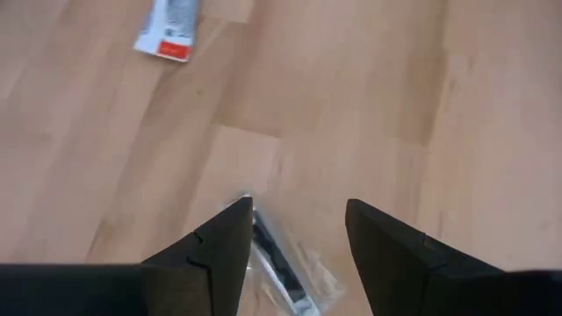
<question>What is the true 3D distance from the silvery packet at (283, 260) to the spot at pixel (186, 202)?</question>
<answer>approximately 2.6in</answer>
<question>what depth is the spot at pixel (500, 187) at</question>
<answer>approximately 6.5in</answer>
<question>What's the z-distance of the silvery packet at (283, 260) from the camera?</question>
<answer>approximately 6.2in</answer>
<question>For this image, determine the depth of the spot at pixel (304, 103).</question>
<answer>approximately 7.2in</answer>
